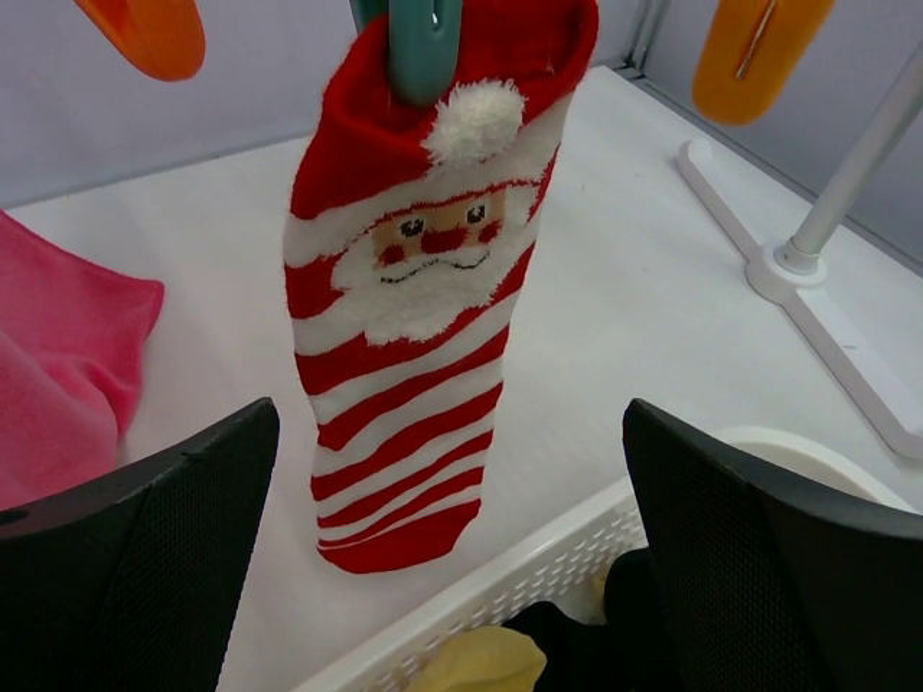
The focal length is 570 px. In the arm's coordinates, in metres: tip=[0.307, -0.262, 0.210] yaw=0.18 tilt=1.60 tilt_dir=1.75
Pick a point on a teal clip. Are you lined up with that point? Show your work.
Teal clip: pixel (424, 35)
Going straight down, the gripper lands at: (421, 627)
Gap right in the picture ≈ -0.011 m
Gap up in the picture ≈ 0.014 m
Picture right, in the arm's axes = (cos(yaw), sin(yaw)) = (cos(0.18), sin(0.18)) = (0.984, 0.179)
Picture up, in the arm's axes = (-sin(yaw), cos(yaw)) = (-0.179, 0.984)
Move = gap right · picture right + gap up · picture up = -0.011 · (0.984, 0.179) + 0.014 · (-0.179, 0.984) = (-0.013, 0.012) m
Target = tip + move = (0.307, -0.262) + (-0.013, 0.012) = (0.294, -0.250) m
Length of the move = √((-0.013)² + 0.012²) = 0.018 m
Lined up (within 0.02 m)? 0.018 < 0.02, so yes
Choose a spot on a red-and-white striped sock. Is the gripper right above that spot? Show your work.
Red-and-white striped sock: pixel (411, 229)
Going straight down, the gripper lands at: (421, 627)
Gap right in the picture ≈ -0.012 m
Gap up in the picture ≈ 0.014 m
Picture right, in the arm's axes = (cos(yaw), sin(yaw)) = (cos(0.18), sin(0.18)) = (0.984, 0.179)
Picture up, in the arm's axes = (-sin(yaw), cos(yaw)) = (-0.179, 0.984)
Move = gap right · picture right + gap up · picture up = -0.012 · (0.984, 0.179) + 0.014 · (-0.179, 0.984) = (-0.014, 0.012) m
Target = tip + move = (0.307, -0.262) + (-0.014, 0.012) = (0.293, -0.250) m
Length of the move = √((-0.014)² + 0.012²) = 0.018 m
Lined up (within 0.02 m)? 0.018 < 0.02, so yes
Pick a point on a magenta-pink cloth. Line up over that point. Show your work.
Magenta-pink cloth: pixel (78, 320)
Going straight down, the gripper lands at: (421, 627)
Gap right in the picture ≈ -0.232 m
Gap up in the picture ≈ 0.173 m
Picture right, in the arm's axes = (cos(yaw), sin(yaw)) = (cos(0.18), sin(0.18)) = (0.984, 0.179)
Picture up, in the arm's axes = (-sin(yaw), cos(yaw)) = (-0.179, 0.984)
Move = gap right · picture right + gap up · picture up = -0.232 · (0.984, 0.179) + 0.173 · (-0.179, 0.984) = (-0.259, 0.129) m
Target = tip + move = (0.307, -0.262) + (-0.259, 0.129) = (0.048, -0.133) m
Length of the move = √((-0.259)² + 0.129²) = 0.289 m
Lined up to begin with (within 0.02 m)? 0.289 ≥ 0.02, so no
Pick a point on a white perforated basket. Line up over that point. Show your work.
White perforated basket: pixel (553, 565)
Going straight down, the gripper lands at: (421, 627)
Gap right in the picture ≈ 0.057 m
Gap up in the picture ≈ 0.010 m
Picture right, in the arm's axes = (cos(yaw), sin(yaw)) = (cos(0.18), sin(0.18)) = (0.984, 0.179)
Picture up, in the arm's axes = (-sin(yaw), cos(yaw)) = (-0.179, 0.984)
Move = gap right · picture right + gap up · picture up = 0.057 · (0.984, 0.179) + 0.010 · (-0.179, 0.984) = (0.054, 0.020) m
Target = tip + move = (0.307, -0.262) + (0.054, 0.020) = (0.361, -0.242) m
Length of the move = √(0.054² + 0.020²) = 0.058 m
Lined up to begin with (within 0.02 m)? 0.058 ≥ 0.02, so no
